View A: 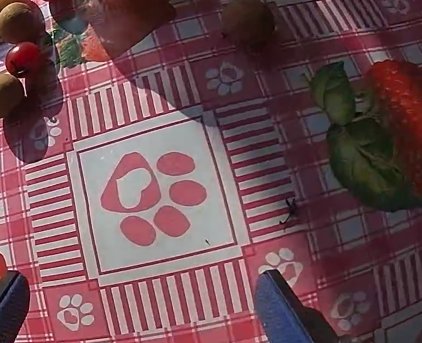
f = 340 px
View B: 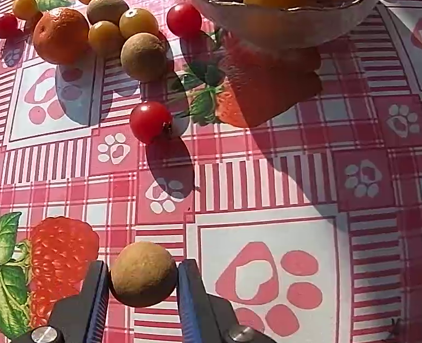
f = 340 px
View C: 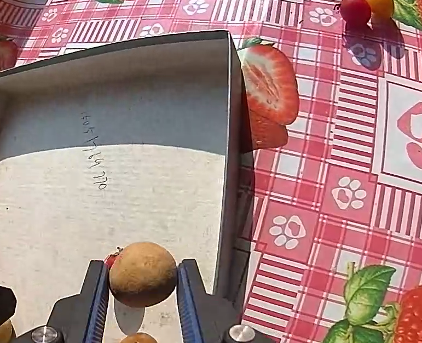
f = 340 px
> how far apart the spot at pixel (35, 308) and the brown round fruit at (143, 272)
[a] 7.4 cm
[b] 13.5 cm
b
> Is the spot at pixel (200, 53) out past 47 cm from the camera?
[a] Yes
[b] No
b
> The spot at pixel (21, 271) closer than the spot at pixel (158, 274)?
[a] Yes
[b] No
b
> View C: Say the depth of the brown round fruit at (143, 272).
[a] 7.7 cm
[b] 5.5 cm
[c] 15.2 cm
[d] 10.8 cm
d
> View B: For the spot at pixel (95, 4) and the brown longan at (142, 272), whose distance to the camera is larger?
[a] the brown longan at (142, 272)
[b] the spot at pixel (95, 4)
b
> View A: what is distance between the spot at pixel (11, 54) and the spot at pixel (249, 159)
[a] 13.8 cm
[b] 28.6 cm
a
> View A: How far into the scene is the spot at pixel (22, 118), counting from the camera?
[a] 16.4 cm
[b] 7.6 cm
a
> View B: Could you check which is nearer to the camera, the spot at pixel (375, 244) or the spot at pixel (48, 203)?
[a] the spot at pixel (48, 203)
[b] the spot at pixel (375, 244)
b
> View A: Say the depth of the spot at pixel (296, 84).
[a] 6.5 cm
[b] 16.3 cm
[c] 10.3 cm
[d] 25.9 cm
b
